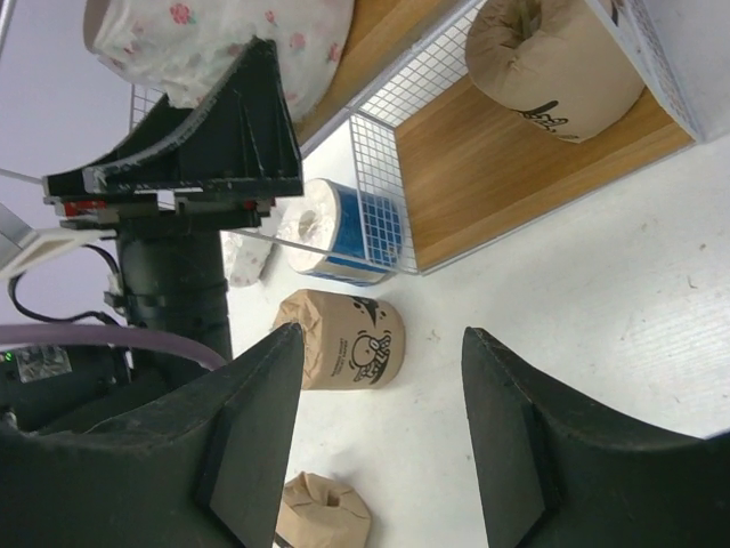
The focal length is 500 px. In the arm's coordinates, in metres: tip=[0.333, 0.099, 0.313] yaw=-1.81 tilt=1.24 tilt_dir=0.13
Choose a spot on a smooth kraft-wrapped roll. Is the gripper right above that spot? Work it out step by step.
Smooth kraft-wrapped roll: at (550, 67)
Going straight down, the gripper lands at: (692, 358)
Error right in the image: about -0.032 m
Error up in the image: about 0.196 m
Image right, in the arm's axes = (cos(yaw), sin(yaw)) = (cos(-1.81), sin(-1.81)) = (-0.237, -0.972)
Image up, in the arm's axes = (-sin(yaw), cos(yaw)) = (0.972, -0.237)
Move = error right * image right + error up * image up = -0.032 * (-0.237, -0.972) + 0.196 * (0.972, -0.237) = (0.198, -0.015) m
Goal = tip + move = (0.333, 0.099) + (0.198, -0.015) = (0.531, 0.084) m
Distance to move = sqrt(0.198^2 + (-0.015)^2) = 0.199 m
Lined up (within 0.02 m)? 0.199 >= 0.02, so no
